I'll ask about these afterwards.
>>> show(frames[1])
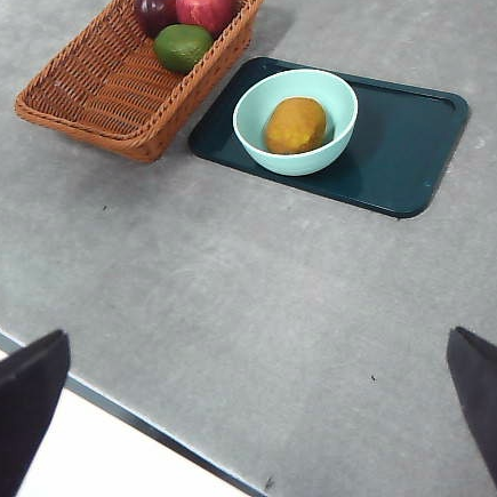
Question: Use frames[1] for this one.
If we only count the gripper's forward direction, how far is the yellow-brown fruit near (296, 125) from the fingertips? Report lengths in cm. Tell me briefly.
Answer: Approximately 38.9 cm.

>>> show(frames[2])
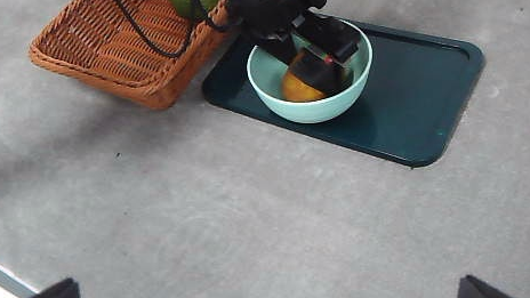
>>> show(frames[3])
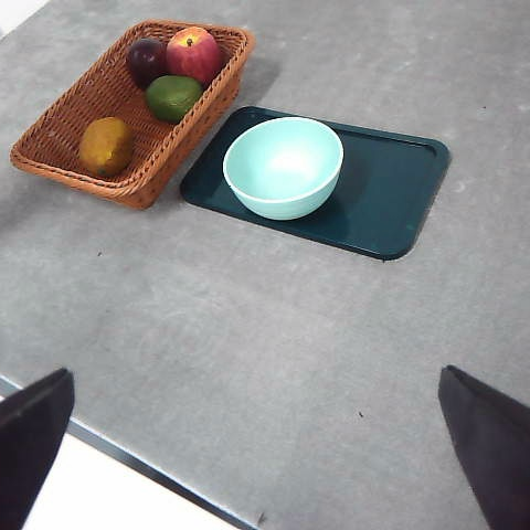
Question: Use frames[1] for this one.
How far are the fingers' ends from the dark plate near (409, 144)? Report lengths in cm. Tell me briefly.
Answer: 43.3 cm from the fingertips.

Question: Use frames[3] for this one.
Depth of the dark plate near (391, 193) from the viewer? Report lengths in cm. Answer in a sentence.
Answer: Its depth is about 51.5 cm.

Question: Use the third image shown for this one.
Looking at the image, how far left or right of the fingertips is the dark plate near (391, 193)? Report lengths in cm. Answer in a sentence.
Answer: That's 13.9 cm to the right.

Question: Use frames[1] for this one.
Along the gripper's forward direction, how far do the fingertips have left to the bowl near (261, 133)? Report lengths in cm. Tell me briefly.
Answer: 41.8 cm from the fingertips.

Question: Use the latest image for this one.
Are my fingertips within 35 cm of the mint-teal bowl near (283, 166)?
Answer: no

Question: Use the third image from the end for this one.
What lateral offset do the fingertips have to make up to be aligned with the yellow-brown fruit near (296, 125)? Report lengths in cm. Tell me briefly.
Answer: 3.6 cm to the right, approximately.

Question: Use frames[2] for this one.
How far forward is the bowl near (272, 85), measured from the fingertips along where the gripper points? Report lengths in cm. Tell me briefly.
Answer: Approx. 40.6 cm.

